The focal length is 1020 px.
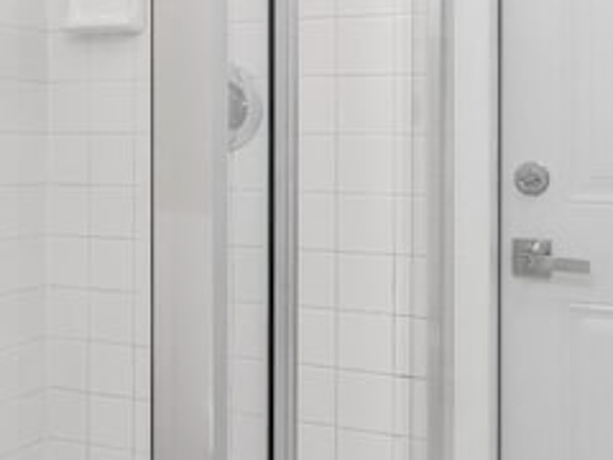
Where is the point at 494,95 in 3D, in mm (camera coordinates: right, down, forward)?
(246, -181, 1425)

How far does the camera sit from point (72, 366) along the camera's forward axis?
3.55 ft

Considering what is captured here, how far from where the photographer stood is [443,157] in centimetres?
149

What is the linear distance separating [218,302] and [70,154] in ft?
0.73

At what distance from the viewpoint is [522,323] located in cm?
142

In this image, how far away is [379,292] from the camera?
151 cm

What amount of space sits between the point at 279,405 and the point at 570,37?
22.8 inches

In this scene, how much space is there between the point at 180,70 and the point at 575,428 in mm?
720

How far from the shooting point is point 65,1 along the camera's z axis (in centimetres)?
104

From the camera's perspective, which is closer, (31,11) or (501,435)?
(31,11)

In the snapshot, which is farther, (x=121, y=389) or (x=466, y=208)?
(x=466, y=208)

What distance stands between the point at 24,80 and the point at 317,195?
1.27 feet

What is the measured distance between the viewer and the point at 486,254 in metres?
1.47

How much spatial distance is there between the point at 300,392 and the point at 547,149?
44 cm

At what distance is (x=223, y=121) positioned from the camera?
1.00 m

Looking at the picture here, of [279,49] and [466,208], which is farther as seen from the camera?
[466,208]

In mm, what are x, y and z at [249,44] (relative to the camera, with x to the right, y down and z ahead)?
(-59, -188, 1040)

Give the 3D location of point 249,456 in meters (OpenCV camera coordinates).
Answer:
(-0.06, 0.24, 1.09)

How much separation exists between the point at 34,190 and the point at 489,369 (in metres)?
0.70

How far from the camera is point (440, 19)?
1.47 m

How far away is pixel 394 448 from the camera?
1.59 metres
